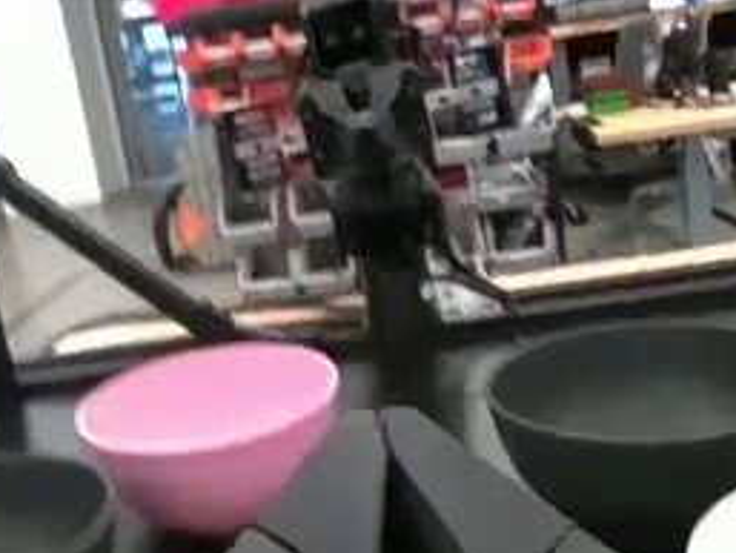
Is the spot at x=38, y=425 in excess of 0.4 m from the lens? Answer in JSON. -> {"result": true}
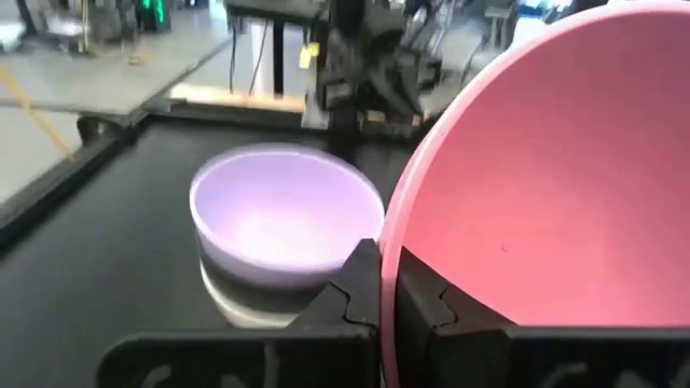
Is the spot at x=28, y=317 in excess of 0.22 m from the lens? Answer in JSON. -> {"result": true}
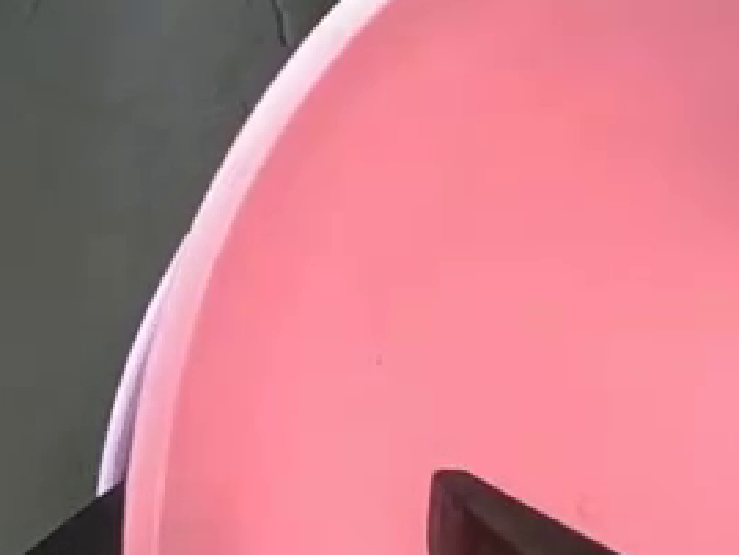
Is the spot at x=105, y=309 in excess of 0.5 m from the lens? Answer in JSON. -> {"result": false}
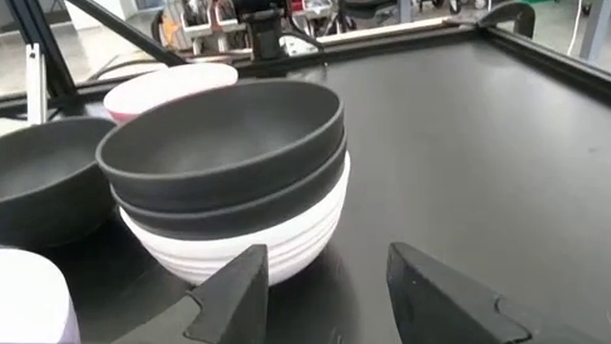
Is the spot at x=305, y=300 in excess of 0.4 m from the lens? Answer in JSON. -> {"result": false}
